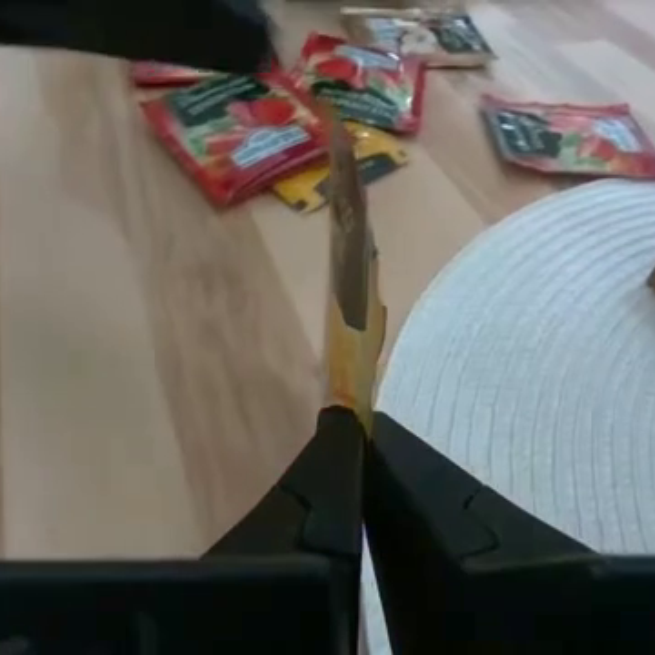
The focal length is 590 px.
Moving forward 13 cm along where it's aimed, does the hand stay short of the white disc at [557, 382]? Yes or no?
no

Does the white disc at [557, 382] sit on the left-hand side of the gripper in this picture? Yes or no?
no

